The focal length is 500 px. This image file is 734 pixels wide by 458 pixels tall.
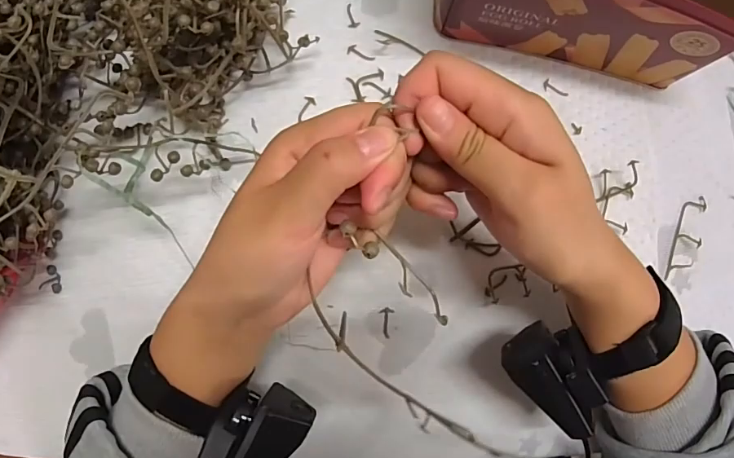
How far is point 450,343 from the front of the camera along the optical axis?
0.313 metres

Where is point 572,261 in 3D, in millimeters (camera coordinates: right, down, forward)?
(85, 11, 195)

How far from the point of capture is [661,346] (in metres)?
0.221

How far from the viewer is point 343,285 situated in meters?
0.318

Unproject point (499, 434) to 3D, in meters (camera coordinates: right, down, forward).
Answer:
(0.093, 0.136, 0.312)

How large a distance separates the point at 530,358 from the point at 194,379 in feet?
0.556

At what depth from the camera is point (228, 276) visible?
0.202 m

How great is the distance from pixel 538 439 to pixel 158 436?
250 mm

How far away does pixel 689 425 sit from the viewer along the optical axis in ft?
0.757

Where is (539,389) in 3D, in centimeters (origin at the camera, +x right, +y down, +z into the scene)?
(9.3, 8.2, 24.7)

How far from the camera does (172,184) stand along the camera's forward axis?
0.314m

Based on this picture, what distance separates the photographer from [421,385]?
1.015ft

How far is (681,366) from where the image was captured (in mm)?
231

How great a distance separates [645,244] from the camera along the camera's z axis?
31.8 centimetres
